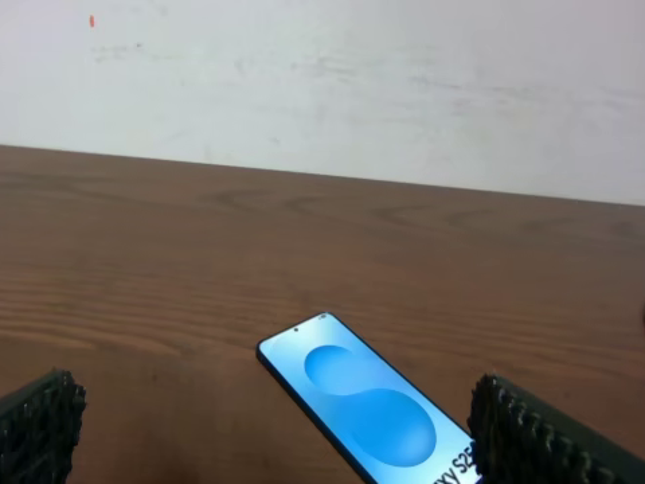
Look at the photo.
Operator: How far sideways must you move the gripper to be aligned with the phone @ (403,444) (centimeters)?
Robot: Best guess: 7.5 cm right.
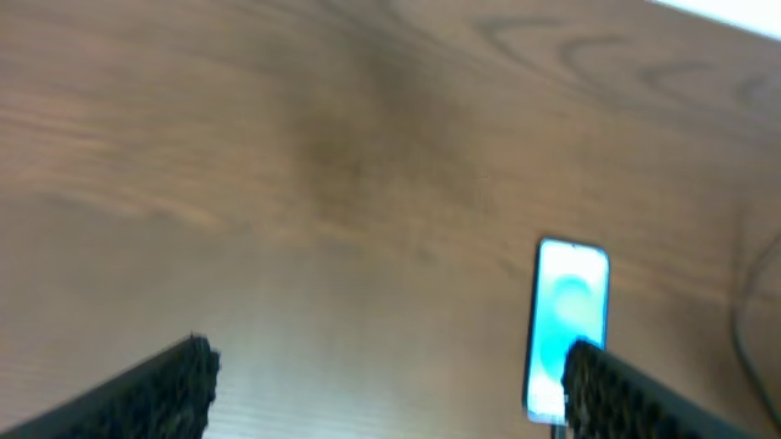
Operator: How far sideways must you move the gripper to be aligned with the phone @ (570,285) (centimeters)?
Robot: Best guess: 16.8 cm right.
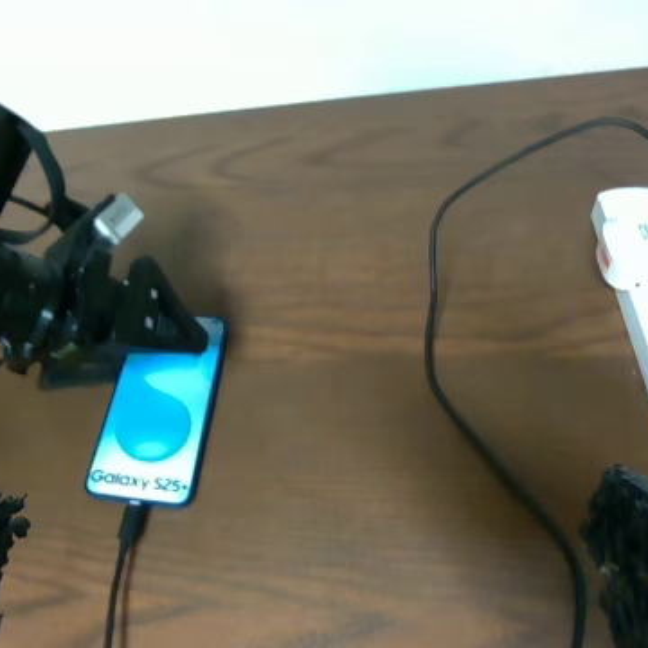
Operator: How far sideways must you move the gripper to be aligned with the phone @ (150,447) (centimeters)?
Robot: Best guess: 9.7 cm left.
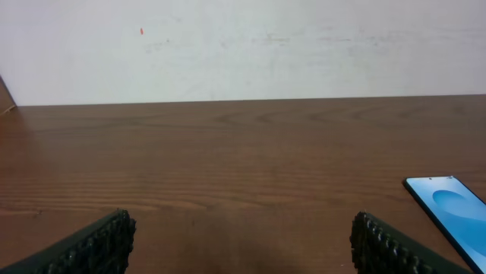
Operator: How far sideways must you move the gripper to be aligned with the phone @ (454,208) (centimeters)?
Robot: Best guess: 25.8 cm right.
